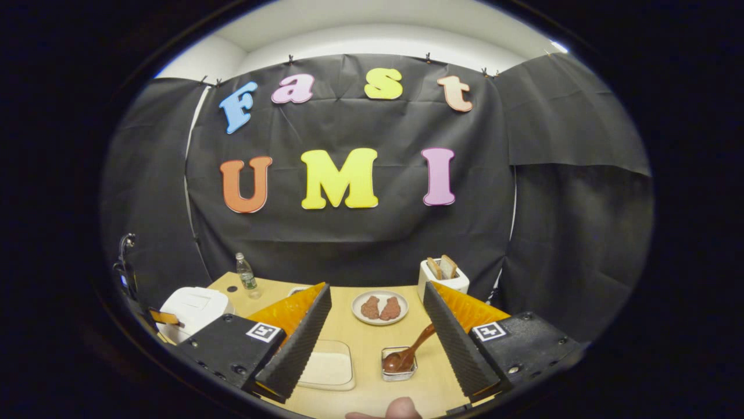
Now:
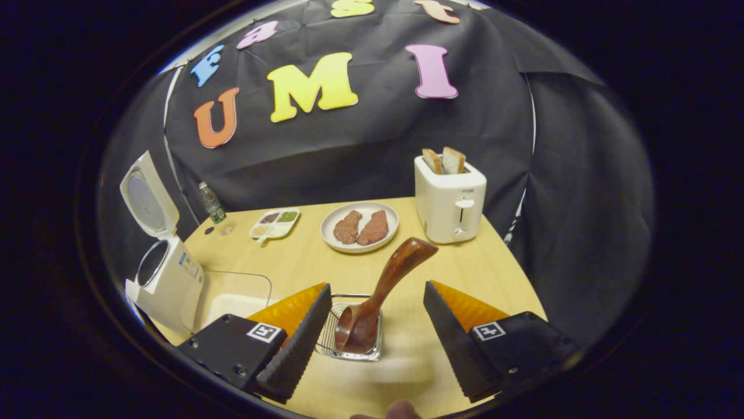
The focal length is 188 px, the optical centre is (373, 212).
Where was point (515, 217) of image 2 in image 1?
[493, 289]
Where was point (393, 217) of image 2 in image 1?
[404, 302]
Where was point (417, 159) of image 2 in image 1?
[422, 263]
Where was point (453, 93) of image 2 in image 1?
[451, 200]
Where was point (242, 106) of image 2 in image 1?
[274, 180]
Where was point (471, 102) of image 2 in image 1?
[465, 203]
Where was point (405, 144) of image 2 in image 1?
[411, 242]
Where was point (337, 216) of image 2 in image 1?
[361, 299]
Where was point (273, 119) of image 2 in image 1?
[304, 205]
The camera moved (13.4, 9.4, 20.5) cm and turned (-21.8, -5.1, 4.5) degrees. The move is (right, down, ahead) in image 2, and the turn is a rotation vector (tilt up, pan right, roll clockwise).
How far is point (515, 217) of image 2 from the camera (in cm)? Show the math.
Match in image 1: (493, 289)
Lens distortion: too large to triangulate
Depth by eye ≈ 73.9 cm
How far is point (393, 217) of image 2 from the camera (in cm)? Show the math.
Match in image 1: (404, 302)
Lens distortion: too large to triangulate
Depth by eye ≈ 47.2 cm
